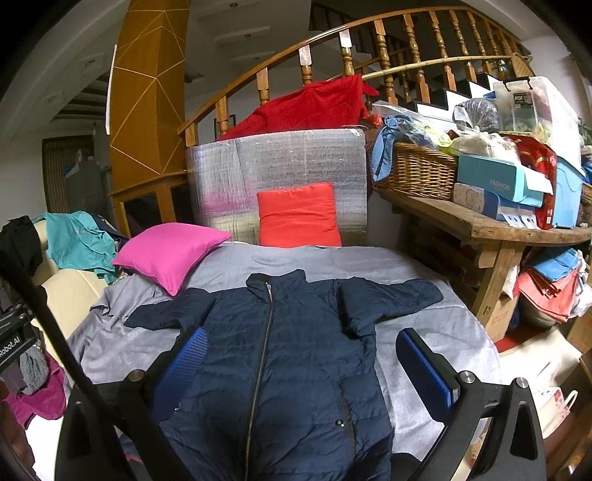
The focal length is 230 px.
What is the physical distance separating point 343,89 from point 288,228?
0.832 metres

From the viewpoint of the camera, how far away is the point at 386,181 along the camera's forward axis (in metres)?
0.844

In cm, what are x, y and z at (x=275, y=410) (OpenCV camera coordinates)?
(-3.8, 25.3, 32.2)

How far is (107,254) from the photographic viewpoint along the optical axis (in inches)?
28.69

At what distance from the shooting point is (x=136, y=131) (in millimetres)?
828

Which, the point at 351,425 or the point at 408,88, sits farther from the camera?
the point at 408,88

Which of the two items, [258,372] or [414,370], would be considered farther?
[258,372]

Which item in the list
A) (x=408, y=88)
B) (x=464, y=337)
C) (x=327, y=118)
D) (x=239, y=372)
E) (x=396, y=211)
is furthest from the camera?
(x=408, y=88)

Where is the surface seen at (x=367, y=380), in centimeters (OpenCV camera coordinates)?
(12.6, 21.8, 35.9)

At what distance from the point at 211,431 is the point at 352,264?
0.711m

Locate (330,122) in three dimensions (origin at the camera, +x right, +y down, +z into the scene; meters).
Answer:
(0.168, -0.722, 1.033)

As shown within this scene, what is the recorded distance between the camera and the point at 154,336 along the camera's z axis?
52.3 cm

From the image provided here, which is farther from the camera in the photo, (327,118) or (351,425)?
(327,118)

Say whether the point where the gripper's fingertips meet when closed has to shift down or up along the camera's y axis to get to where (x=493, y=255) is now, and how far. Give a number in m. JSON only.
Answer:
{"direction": "up", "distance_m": 0.050}

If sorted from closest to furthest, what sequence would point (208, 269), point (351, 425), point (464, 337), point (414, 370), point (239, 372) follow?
point (414, 370) < point (351, 425) < point (239, 372) < point (464, 337) < point (208, 269)

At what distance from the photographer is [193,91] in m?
2.971

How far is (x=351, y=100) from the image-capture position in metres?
0.966

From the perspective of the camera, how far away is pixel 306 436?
0.277 meters

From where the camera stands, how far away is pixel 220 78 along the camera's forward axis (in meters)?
2.949

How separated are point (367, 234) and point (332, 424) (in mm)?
1130

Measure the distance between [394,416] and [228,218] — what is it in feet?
4.005

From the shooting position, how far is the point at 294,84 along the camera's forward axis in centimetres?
313.3

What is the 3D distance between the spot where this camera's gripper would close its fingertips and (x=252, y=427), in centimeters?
30.0

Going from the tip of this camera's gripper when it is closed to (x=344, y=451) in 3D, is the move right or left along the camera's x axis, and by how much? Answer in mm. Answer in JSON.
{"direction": "right", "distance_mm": 69}

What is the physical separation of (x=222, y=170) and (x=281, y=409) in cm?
116.4

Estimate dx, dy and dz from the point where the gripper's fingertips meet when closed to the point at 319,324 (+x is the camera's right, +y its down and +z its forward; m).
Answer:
(0.043, 0.101, 0.341)

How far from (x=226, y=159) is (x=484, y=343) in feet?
4.393
